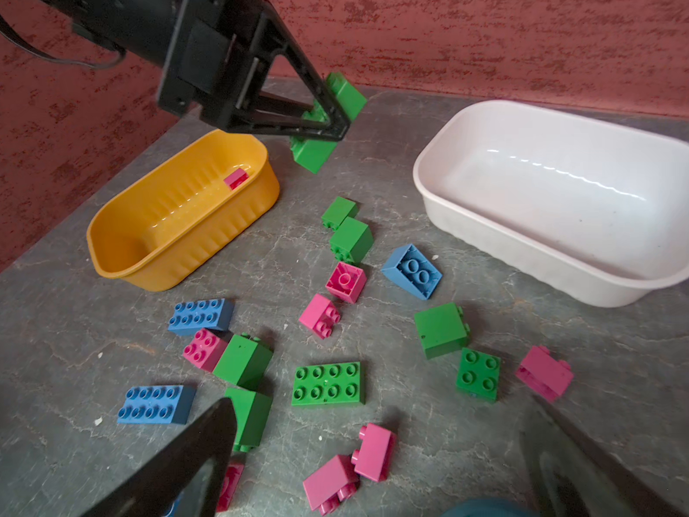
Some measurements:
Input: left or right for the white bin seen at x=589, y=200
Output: right
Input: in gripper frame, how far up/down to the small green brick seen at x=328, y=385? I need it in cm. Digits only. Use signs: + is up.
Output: -13.4
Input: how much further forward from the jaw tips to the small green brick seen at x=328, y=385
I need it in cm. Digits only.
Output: 12.2
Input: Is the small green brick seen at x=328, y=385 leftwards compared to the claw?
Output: Yes
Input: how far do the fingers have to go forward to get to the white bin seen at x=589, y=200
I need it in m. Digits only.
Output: 0.247
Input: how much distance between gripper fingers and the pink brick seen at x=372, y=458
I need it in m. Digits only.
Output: 0.155
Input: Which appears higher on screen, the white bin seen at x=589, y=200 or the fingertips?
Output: The white bin seen at x=589, y=200
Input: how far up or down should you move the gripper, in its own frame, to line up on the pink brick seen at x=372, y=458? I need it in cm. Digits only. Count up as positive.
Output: -14.0
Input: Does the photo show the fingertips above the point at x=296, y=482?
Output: Yes
